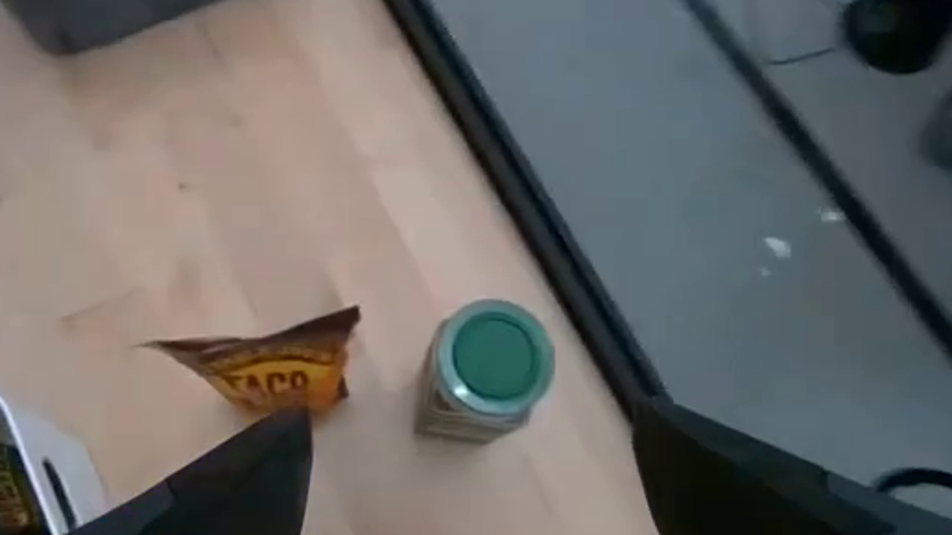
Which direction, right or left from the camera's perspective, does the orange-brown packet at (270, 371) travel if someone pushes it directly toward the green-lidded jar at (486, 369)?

Right

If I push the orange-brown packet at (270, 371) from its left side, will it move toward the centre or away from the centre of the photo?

Toward the centre

